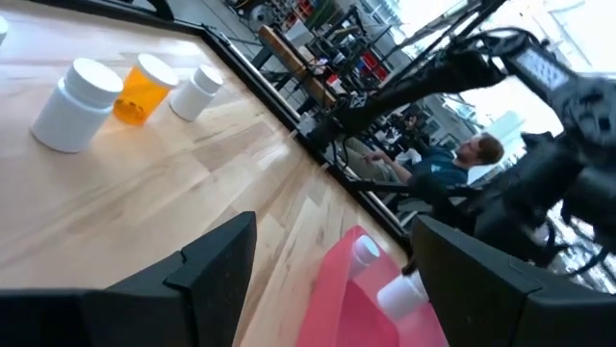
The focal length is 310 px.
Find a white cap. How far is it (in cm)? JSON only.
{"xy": [159, 72], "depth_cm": 32.0}
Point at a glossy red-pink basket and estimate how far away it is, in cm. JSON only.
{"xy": [347, 328], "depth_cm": 38.6}
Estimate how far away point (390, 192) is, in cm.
76.2
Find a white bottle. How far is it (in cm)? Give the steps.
Location: (78, 107)
Edge pixels: (53, 148), (103, 64)
Span in the image = √((103 - 53)² + (148 - 64)²) = 98 px
True span ≈ 7.8 cm
Depth = focal length · true span / span in the image = 310 · 7.8 / 98 = 24.7 cm
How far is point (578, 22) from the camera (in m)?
3.859
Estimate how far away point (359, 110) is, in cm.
67.8
